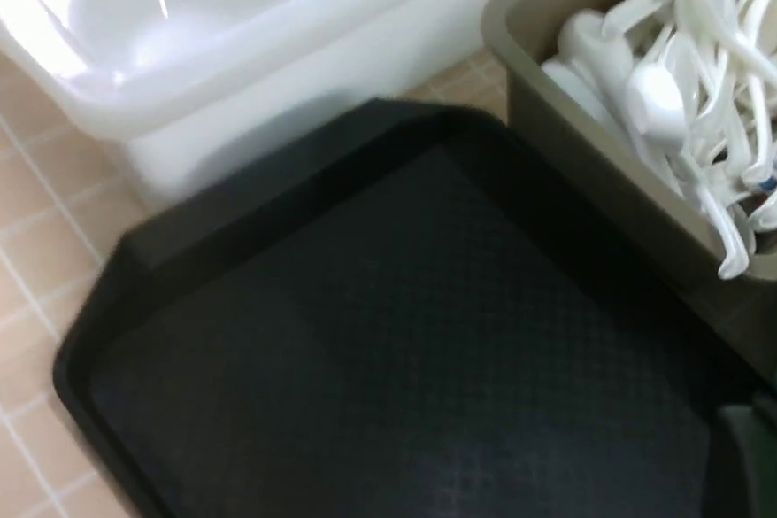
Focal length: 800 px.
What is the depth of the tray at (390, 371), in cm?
43.2
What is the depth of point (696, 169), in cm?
43.4
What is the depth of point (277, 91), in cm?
41.2
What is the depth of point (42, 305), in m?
0.42
